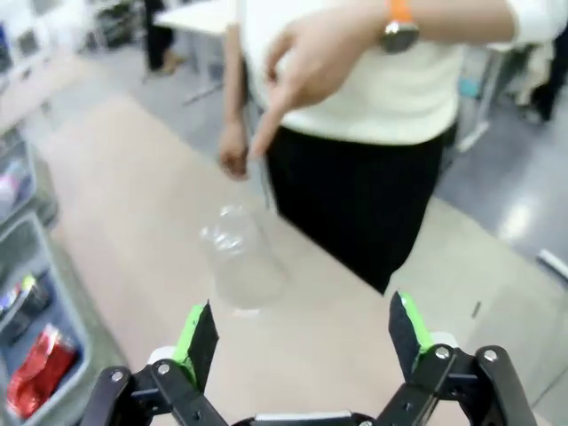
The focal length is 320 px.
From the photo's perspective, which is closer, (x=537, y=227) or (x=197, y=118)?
(x=537, y=227)

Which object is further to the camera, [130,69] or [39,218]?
[130,69]

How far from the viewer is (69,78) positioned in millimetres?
1296

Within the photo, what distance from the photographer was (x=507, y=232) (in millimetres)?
1374

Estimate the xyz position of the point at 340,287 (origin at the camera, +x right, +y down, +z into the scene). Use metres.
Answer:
(0.069, 0.080, 0.374)

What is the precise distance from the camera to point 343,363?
31.5cm

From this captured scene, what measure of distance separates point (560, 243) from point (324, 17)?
5.972 feet

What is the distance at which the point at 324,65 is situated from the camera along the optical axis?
10.42 inches

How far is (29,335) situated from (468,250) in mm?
1580

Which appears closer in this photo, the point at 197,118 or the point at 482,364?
the point at 482,364

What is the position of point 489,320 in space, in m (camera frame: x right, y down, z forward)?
(0.860, 0.418, 1.108)

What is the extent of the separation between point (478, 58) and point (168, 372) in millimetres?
2729

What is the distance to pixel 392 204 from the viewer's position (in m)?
0.505

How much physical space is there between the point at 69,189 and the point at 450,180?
175.0cm

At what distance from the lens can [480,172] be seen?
1.662 meters

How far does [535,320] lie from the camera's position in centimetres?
105.9

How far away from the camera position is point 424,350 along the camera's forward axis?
0.094 m
